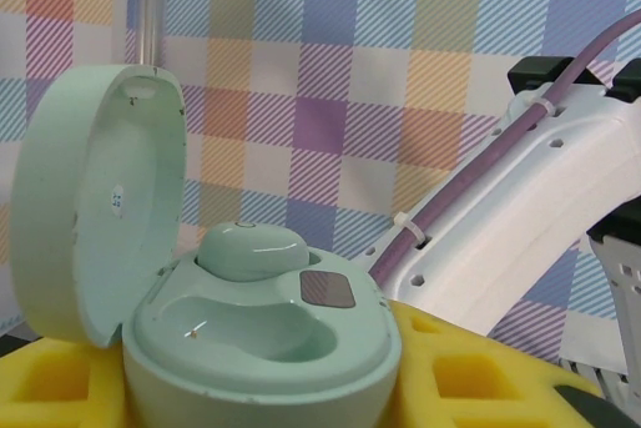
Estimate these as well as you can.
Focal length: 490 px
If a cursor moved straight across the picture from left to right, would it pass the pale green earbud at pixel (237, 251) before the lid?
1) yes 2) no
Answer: 2)
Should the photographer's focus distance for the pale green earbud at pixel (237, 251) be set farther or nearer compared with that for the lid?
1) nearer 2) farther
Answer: 2)
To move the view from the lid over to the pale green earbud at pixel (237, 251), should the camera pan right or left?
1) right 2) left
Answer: 1)
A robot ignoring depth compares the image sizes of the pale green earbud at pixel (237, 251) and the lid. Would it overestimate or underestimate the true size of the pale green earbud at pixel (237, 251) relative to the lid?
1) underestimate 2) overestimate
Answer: 1)
